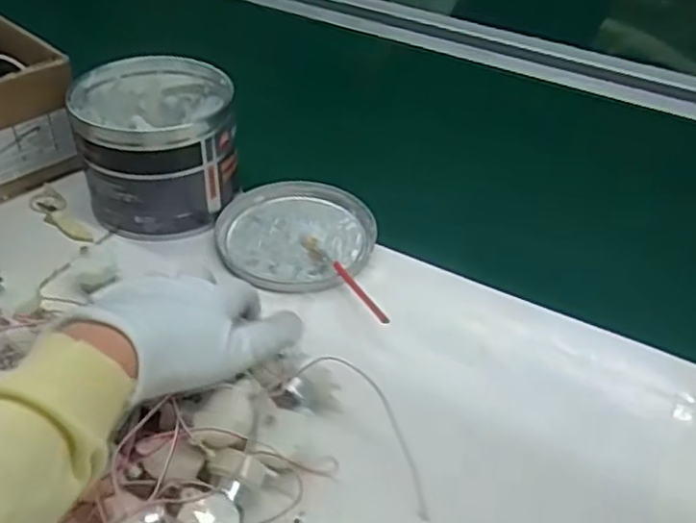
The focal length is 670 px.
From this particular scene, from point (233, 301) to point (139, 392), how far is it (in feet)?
0.368

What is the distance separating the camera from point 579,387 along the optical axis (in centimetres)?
44.8

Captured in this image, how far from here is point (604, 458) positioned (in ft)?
1.347

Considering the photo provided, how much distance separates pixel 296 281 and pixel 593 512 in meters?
0.262

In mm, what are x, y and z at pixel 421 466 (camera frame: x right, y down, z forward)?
(43, 121, 394)

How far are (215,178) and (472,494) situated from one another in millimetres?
309

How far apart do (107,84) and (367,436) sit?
38.0 centimetres

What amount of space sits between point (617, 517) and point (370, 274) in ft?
0.778

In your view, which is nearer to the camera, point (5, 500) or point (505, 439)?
point (5, 500)

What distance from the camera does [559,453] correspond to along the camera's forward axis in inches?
16.15

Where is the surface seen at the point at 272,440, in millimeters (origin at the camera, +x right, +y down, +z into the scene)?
(-43, 103, 383)

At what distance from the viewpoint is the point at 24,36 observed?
2.223 ft

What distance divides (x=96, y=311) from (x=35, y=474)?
8.6 centimetres

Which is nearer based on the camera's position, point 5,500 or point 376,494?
point 5,500

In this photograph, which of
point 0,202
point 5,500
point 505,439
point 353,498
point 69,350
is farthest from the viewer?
point 0,202

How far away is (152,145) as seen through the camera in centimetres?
51.5

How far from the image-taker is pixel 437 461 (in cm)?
39.7

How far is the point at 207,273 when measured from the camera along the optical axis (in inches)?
17.67

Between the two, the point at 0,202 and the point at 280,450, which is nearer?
the point at 280,450

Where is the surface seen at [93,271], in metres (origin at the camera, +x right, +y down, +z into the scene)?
(-0.181, 0.007, 0.477)

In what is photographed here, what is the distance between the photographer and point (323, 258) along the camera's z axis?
20.98 inches

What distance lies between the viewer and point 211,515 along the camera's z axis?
343mm

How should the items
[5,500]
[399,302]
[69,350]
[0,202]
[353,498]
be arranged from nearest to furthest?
[5,500], [69,350], [353,498], [399,302], [0,202]
